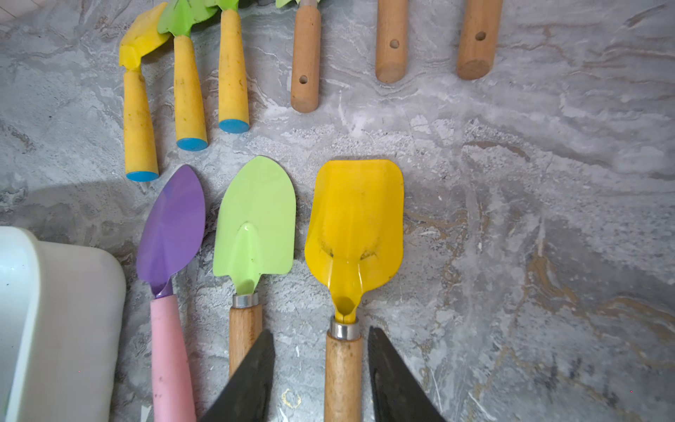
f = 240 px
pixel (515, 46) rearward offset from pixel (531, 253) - 2.5 cm
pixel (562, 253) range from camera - 14.1 cm
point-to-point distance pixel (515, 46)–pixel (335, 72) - 13.3 cm
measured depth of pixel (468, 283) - 15.1 cm
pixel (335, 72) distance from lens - 20.6 cm
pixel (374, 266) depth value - 14.4 cm
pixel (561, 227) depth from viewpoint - 14.3 cm
